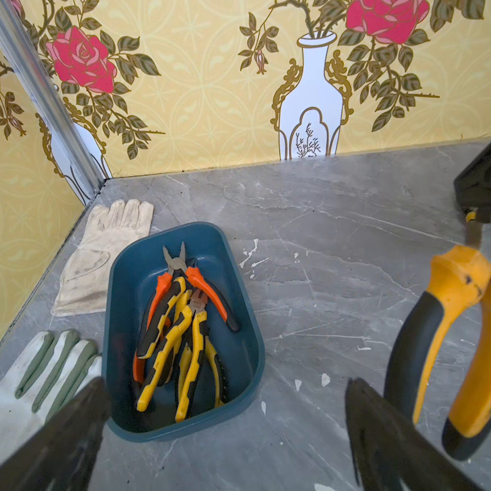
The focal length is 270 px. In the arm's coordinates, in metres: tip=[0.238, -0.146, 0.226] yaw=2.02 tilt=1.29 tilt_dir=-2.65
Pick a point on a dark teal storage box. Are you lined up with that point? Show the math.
Dark teal storage box: at (124, 272)
Going straight down, the gripper lands at: (258, 488)
Error right in the picture ≈ -0.171 m
Error up in the picture ≈ 0.227 m
Picture right, in the arm's axes = (cos(yaw), sin(yaw)) = (cos(2.02), sin(2.02)) = (-0.434, 0.901)
Picture up, in the arm's axes = (-sin(yaw), cos(yaw)) = (-0.901, -0.434)
Move = error right × picture right + error up × picture up = -0.171 × (-0.434, 0.901) + 0.227 × (-0.901, -0.434) = (-0.130, -0.253) m
New position = tip + move = (0.238, -0.146) + (-0.130, -0.253) = (0.108, -0.399) m
Distance to move = √((-0.130)² + (-0.253)²) = 0.284 m
Lined up (within 0.02 m)? 0.284 ≥ 0.02, so no
